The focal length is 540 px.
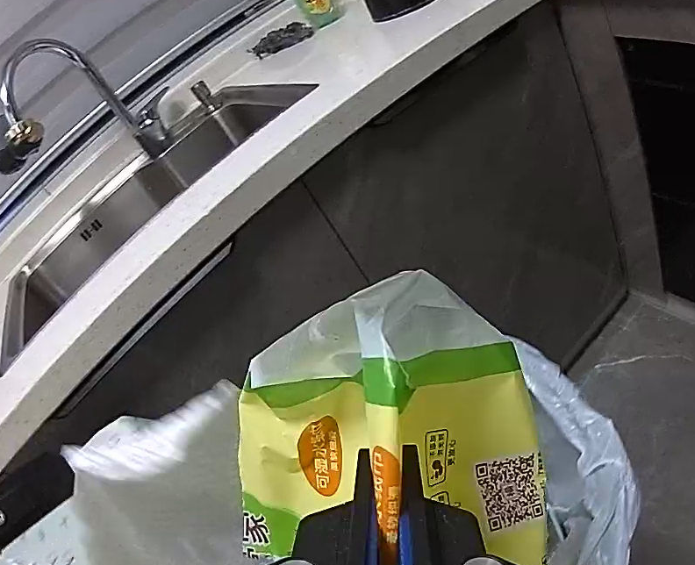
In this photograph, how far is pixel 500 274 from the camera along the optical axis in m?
0.877

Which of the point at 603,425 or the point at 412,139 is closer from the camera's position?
the point at 603,425

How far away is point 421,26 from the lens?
2.355ft

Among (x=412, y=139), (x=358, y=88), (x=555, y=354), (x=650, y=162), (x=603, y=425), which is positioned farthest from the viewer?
(x=555, y=354)

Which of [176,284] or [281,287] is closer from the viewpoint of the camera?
[176,284]

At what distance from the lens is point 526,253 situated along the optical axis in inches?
35.32

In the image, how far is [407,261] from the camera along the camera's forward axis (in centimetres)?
76.5

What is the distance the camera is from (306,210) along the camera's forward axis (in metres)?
0.657

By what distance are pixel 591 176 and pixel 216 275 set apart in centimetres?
70.0

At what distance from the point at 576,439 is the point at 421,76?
525mm

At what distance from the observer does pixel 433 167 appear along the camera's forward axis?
0.736 m

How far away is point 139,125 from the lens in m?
0.933

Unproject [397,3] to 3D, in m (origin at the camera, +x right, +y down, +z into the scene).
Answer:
(0.073, -0.459, 0.806)

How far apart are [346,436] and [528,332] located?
2.965 ft

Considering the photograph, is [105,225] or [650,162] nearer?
[650,162]

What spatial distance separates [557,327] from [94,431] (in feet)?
2.779

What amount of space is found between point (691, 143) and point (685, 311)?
0.454 meters

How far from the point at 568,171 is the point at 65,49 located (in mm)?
902

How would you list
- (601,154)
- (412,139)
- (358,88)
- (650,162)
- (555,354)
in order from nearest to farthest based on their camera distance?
1. (358,88)
2. (412,139)
3. (650,162)
4. (601,154)
5. (555,354)

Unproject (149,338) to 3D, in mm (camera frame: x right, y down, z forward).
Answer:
(-228, 60, 597)

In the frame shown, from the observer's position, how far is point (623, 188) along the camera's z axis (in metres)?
0.937

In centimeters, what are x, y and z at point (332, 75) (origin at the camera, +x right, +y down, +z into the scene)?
(-2.5, -29.2, 72.8)

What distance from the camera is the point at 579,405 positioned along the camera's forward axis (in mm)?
276
